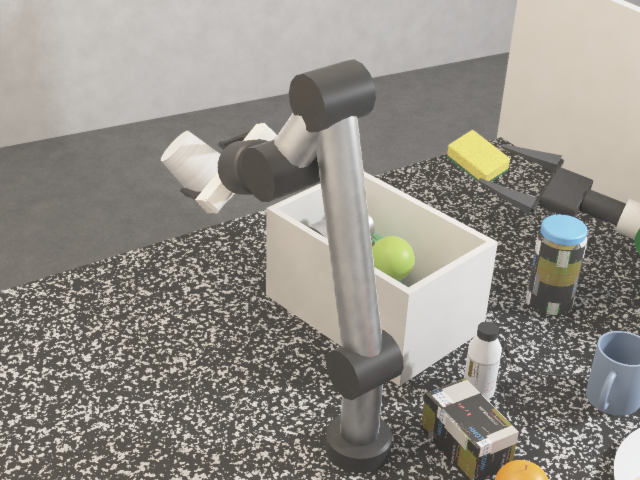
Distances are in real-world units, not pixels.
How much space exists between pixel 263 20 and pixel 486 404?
2.45 m

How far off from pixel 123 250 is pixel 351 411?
1.68 metres

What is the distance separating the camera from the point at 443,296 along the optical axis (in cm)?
146.1

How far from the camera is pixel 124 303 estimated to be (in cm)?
162.8

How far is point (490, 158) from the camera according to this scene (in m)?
1.73

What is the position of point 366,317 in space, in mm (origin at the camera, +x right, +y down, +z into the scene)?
(57, 96, 1233)

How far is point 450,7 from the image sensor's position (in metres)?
3.91

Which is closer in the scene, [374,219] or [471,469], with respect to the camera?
[471,469]

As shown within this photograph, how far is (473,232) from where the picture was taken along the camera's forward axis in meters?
1.53

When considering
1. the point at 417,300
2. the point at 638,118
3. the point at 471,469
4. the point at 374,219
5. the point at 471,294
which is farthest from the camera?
the point at 638,118

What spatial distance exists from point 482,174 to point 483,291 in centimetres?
25.4

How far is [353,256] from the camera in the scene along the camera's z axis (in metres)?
1.20

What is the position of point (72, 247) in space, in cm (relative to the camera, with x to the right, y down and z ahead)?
(-71.0, 2.2, 286.5)

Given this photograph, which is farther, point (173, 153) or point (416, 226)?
point (416, 226)

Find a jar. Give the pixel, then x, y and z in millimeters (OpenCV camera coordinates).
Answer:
[556,264], at (374, 39, 1579)

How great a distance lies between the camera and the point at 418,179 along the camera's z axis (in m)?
2.00

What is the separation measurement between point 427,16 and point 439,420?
9.089 ft

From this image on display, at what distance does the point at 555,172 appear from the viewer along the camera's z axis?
170.4cm
